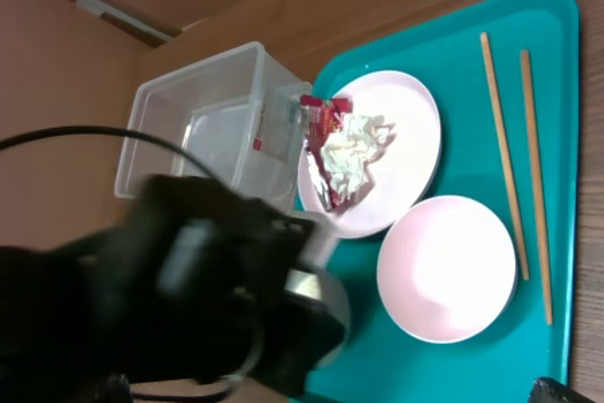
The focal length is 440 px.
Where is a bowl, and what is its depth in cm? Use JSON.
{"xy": [446, 270], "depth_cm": 38.4}
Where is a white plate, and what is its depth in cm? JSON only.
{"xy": [387, 93], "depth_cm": 46.7}
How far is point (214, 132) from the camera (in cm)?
70.3
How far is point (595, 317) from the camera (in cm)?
31.4
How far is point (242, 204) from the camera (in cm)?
24.9
